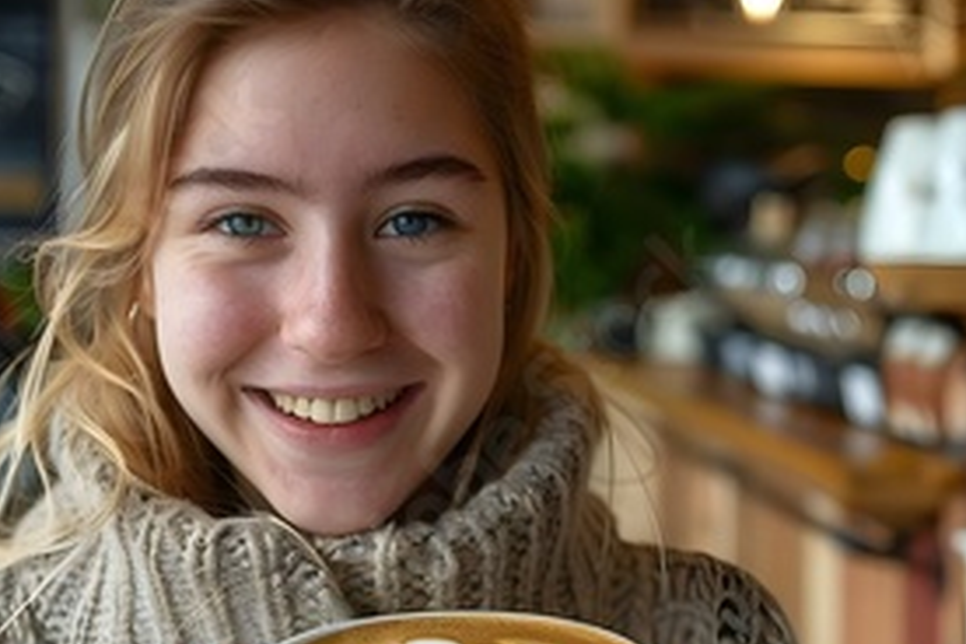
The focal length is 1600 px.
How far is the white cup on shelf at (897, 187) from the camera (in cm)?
180.8
